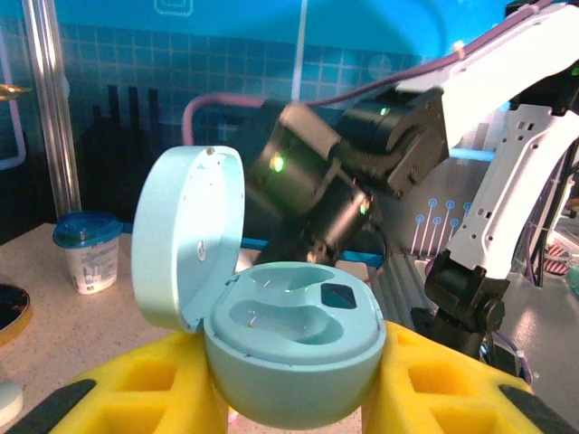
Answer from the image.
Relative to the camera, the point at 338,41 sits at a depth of 64.6cm.
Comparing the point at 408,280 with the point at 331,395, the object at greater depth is the point at 408,280.
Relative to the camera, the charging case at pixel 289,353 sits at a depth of 6.2cm.
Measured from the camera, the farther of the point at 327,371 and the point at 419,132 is the point at 419,132.
